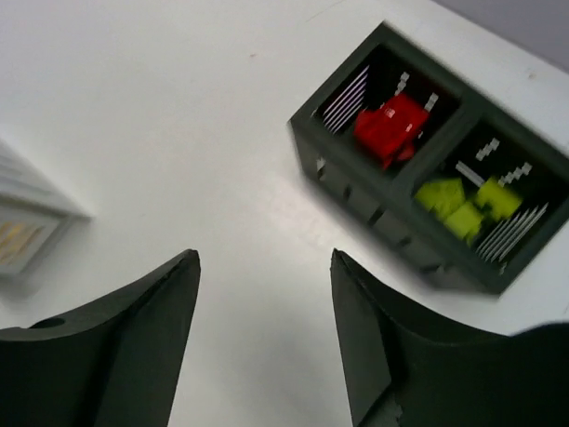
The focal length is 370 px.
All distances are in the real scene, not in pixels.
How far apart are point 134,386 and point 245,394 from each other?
0.31 metres

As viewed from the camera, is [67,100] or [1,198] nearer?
[1,198]

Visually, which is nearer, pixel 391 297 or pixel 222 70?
pixel 391 297

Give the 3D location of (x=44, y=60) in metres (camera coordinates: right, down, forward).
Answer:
(-0.308, -0.197, 0.461)

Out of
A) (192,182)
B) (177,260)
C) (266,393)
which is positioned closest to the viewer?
(177,260)

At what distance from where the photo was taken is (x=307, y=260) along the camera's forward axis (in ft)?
1.24

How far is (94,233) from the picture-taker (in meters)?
0.41

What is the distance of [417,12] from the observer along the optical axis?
0.41m

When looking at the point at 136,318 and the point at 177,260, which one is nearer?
the point at 136,318

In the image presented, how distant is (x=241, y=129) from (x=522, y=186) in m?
0.28

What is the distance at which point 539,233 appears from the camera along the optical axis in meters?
0.23

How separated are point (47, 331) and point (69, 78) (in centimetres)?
48.5

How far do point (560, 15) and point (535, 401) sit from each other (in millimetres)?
430

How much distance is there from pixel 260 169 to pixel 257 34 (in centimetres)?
16.5

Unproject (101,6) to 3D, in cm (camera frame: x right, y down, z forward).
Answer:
(-23.5, -26.6, 46.4)

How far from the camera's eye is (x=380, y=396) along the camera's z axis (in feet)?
0.25

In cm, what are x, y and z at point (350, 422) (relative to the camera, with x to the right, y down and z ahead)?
(6.3, 20.2, 34.6)

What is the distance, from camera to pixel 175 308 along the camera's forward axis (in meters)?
0.12

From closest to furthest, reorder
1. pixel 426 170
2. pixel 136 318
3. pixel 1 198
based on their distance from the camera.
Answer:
pixel 136 318
pixel 426 170
pixel 1 198

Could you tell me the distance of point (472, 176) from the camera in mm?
324

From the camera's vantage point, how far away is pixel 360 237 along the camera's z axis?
375 millimetres

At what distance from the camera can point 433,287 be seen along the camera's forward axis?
35.6 cm

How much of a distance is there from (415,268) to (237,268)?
17.9 centimetres
